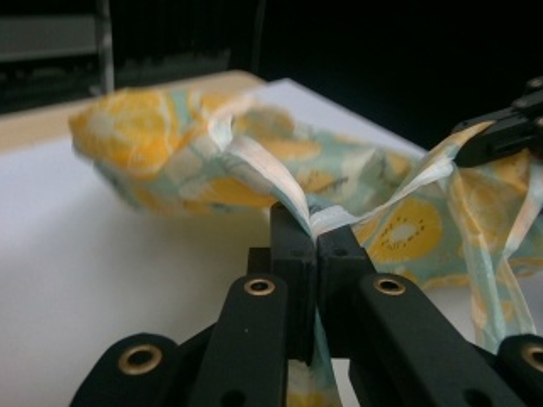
* **depth margin the point at (333, 107) over the point at (121, 358):** 48.6 centimetres
* **camera range to the point at (92, 36):** 163.6 centimetres
* **which nearer the point at (12, 55) vs the point at (87, 355):** the point at (87, 355)
* **the point at (29, 273) camera distance:** 23.9 centimetres
* **range to the point at (153, 21):** 181.8 centimetres
